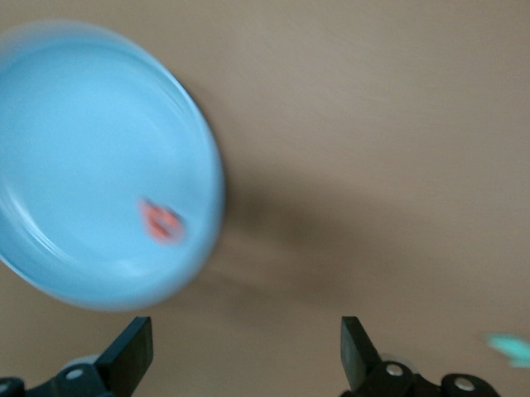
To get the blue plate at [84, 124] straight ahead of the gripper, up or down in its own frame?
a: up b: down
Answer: a
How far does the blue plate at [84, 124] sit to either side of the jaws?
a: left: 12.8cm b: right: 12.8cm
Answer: a
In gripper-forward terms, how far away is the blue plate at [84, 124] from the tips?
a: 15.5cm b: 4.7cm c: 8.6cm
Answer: c
